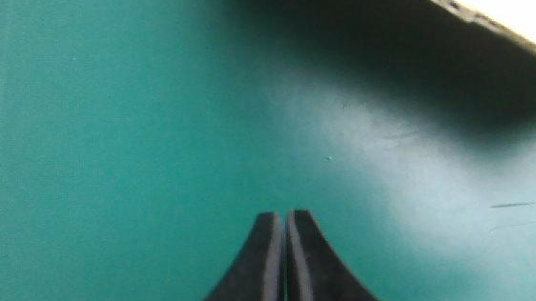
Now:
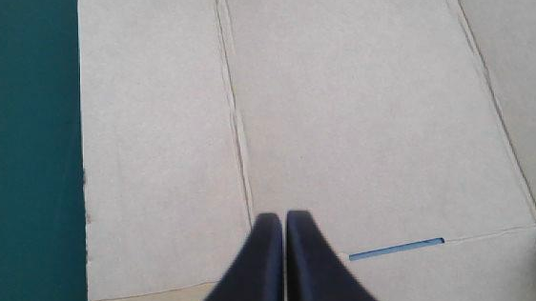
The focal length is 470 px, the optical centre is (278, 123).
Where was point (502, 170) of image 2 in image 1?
out of view
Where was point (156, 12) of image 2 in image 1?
out of view
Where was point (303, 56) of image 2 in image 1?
out of view
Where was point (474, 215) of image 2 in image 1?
out of view
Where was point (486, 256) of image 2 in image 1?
out of view
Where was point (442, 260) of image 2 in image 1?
out of view
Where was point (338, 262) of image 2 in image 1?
on the gripper
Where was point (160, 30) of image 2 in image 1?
out of view
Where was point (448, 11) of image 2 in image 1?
out of view
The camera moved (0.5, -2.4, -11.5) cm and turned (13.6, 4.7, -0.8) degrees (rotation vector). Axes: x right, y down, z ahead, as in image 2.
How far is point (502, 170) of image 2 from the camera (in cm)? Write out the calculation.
Match in image 1: out of view, so can't triangulate
Estimated depth ≈ 29.3 cm
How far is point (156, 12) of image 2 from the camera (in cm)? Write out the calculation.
Match in image 1: out of view, so can't triangulate
Estimated depth ≈ 34.5 cm
